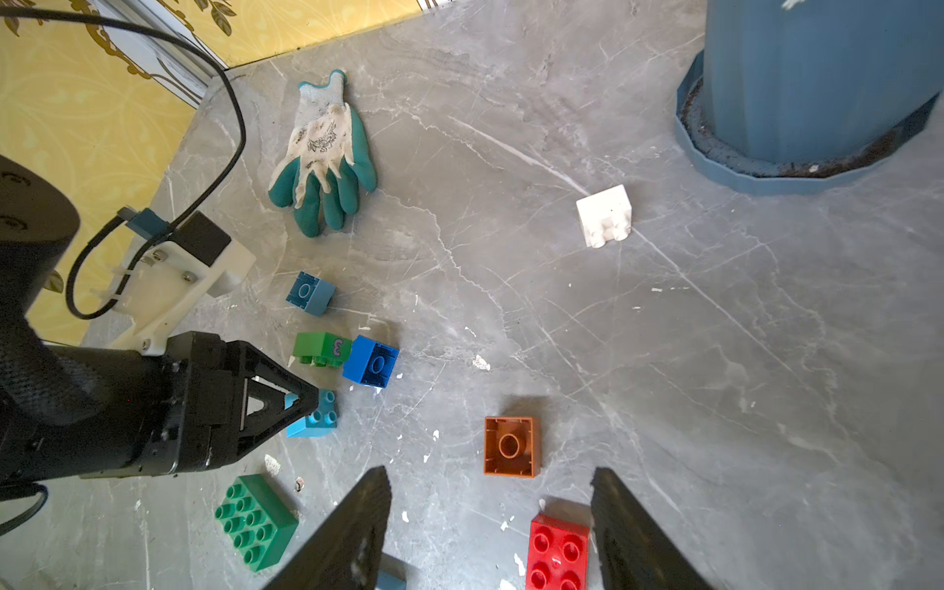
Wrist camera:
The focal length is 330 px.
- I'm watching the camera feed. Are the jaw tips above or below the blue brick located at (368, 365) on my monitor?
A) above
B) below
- B
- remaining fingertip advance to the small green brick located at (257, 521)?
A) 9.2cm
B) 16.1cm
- A
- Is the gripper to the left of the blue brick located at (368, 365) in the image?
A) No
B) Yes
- A
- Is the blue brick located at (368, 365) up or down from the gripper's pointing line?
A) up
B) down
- B
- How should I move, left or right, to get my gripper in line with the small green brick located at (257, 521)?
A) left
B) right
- A
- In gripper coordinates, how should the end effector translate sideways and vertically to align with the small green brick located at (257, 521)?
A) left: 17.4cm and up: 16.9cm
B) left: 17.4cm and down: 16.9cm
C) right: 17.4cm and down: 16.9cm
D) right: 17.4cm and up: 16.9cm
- B
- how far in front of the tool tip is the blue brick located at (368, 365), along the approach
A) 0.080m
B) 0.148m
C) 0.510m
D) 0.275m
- B
